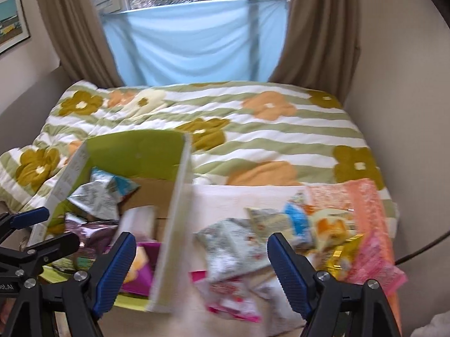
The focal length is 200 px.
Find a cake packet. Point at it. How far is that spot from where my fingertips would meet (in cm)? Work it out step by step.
Where the fingertips would meet: at (201, 237), depth ≈ 12.9 cm
Cake packet: at (235, 253), depth ≈ 26.1 cm
Ahead = object depth - fingertip depth = 26.1 - 12.9 = 13.2 cm
Right of the fingertips ≈ 4.9 cm
Down from the fingertips ≈ 6.1 cm
Straight-line distance = √(ahead² + right² + down²) = √(13.2² + 4.9² + 6.1²) = 15.3 cm
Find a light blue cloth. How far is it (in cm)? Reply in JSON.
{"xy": [214, 41], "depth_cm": 107.5}
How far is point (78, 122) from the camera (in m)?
0.90
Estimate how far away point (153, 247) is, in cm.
27.8
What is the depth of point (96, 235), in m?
0.30
